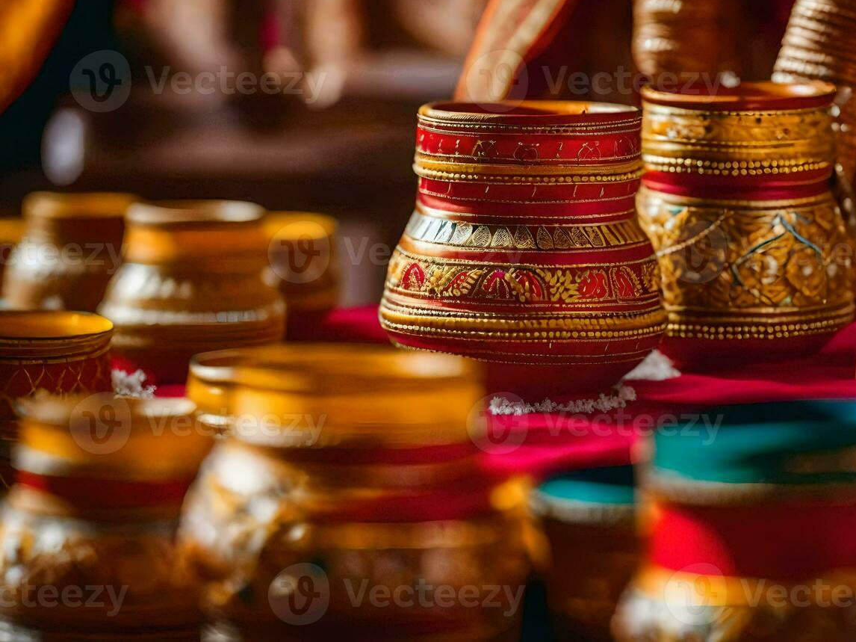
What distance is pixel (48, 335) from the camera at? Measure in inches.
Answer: 50.6 in.
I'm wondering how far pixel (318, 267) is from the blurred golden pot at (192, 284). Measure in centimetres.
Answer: 18.7 cm.
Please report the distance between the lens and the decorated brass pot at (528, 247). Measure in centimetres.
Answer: 131.4 cm.
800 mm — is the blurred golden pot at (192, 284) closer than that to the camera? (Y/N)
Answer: N.
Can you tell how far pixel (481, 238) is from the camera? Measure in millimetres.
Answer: 1321 mm.
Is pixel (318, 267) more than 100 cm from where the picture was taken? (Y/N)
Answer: Y.
